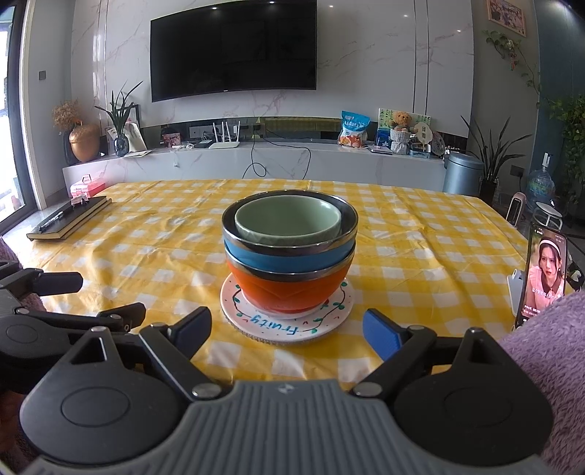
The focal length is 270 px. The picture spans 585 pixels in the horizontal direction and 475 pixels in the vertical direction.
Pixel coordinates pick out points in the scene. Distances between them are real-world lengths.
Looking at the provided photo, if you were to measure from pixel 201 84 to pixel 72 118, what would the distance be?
4.216 ft

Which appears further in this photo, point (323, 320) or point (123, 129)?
point (123, 129)

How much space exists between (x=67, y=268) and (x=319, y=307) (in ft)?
1.366

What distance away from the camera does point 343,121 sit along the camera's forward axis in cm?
170.4

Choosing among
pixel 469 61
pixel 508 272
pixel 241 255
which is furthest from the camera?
pixel 469 61

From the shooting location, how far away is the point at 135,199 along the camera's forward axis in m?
0.620

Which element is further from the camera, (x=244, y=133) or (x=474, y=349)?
(x=244, y=133)

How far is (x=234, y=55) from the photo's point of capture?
4.822 feet

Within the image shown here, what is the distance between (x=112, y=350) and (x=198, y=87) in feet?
6.522

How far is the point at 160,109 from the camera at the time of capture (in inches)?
69.77

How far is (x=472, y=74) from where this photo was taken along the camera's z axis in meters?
1.380

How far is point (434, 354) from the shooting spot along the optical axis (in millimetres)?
81

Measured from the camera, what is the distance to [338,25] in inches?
53.74

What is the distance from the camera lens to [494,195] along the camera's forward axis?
1619 millimetres

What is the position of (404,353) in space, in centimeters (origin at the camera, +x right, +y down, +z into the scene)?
(3.6, 3.3, 7.4)

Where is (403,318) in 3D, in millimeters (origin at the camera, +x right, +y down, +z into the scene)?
(132, 81, 285)

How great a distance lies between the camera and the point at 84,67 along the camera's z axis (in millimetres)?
1548

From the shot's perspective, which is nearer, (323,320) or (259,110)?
(323,320)

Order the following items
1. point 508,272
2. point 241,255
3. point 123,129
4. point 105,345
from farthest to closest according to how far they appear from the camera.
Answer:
point 123,129
point 508,272
point 241,255
point 105,345

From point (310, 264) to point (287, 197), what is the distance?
101mm

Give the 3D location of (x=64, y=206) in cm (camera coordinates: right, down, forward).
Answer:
(-59.0, -10.4, 54.1)

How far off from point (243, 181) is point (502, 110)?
2.156 meters

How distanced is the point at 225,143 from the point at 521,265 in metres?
1.790
